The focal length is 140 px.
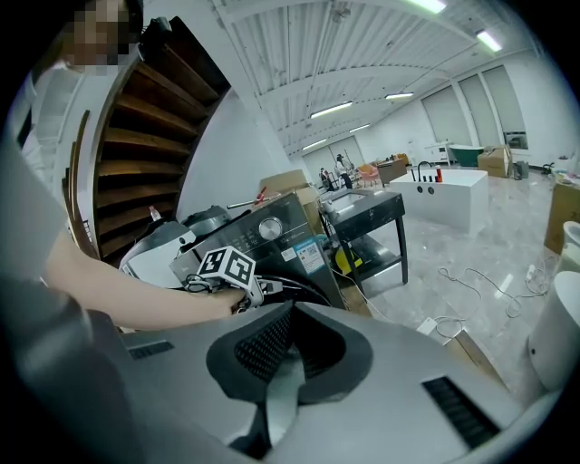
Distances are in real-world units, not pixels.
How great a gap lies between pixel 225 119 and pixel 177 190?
125.4 centimetres

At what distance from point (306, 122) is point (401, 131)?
13.840ft

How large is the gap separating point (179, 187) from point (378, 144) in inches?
321.85

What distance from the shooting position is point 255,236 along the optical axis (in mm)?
413

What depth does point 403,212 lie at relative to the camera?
2.676 feet

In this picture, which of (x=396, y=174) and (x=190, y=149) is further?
(x=396, y=174)

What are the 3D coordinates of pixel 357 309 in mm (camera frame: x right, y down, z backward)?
(490, 551, -866)

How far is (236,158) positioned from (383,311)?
2.500 metres

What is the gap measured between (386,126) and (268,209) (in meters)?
7.871

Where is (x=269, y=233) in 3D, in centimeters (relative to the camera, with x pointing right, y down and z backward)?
(-6.1, -0.1, -40.3)

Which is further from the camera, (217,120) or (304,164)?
(304,164)

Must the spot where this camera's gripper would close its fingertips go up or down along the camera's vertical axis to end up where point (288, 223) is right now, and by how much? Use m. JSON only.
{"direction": "up", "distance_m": 0.084}

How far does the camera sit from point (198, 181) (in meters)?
1.715

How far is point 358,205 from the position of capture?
100.3 centimetres

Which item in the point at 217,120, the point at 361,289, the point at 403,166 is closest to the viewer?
the point at 361,289

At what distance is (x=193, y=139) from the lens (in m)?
1.464

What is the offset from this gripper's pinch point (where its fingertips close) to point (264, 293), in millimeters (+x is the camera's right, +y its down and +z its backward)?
(-53, 83, -191)

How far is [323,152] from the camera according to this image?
19.583ft

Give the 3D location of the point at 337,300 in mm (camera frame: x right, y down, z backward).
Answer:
(199, 280, -526)

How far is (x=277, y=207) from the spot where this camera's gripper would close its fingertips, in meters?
0.318

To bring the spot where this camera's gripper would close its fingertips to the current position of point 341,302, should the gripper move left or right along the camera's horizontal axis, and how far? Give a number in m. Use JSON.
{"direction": "right", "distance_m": 0.227}

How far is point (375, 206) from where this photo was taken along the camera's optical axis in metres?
0.819

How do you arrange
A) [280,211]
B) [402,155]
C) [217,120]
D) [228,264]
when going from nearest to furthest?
[228,264] → [280,211] → [217,120] → [402,155]

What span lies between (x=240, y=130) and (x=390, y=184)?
9.667 ft

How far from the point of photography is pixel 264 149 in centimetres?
177.2

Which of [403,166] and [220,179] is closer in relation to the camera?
[220,179]

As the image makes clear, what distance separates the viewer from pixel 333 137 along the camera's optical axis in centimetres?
573.5
